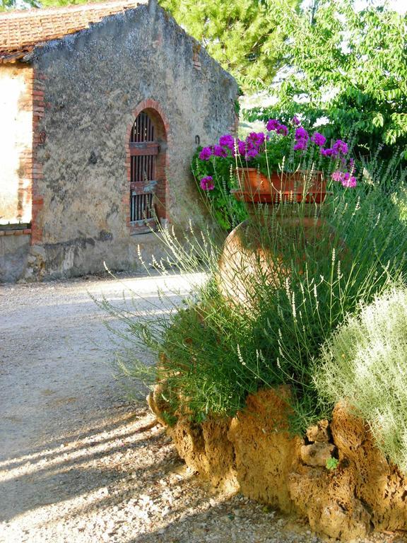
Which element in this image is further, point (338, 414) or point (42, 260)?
point (42, 260)

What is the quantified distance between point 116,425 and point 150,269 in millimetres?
7557

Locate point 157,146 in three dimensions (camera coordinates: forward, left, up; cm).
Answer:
(1181, 79, 218)

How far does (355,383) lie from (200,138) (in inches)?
402

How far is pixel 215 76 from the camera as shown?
42.3 ft

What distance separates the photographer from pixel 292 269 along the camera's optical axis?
3.47m

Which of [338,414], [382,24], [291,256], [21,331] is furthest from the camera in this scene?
[382,24]

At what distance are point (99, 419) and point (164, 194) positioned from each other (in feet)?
25.3

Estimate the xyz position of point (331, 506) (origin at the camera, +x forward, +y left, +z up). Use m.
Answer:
(3.02, -0.57, -1.04)

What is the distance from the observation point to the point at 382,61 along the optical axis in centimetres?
1121

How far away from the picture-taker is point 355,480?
9.88 ft

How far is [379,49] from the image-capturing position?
1191 cm

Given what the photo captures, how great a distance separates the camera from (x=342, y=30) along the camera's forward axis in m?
12.1

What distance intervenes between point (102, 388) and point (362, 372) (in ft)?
8.04

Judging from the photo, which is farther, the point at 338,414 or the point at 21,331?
the point at 21,331

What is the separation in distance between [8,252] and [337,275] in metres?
6.52

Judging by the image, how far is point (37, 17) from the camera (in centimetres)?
1138

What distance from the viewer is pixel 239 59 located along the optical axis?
72.1 ft

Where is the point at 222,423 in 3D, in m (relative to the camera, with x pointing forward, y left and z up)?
(3.50, -0.10, -0.78)

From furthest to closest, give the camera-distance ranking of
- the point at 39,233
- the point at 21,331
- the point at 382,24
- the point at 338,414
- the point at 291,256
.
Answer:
1. the point at 382,24
2. the point at 39,233
3. the point at 21,331
4. the point at 291,256
5. the point at 338,414

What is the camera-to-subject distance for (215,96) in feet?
42.6

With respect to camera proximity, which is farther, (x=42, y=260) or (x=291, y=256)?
(x=42, y=260)

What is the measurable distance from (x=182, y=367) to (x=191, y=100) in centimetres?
932
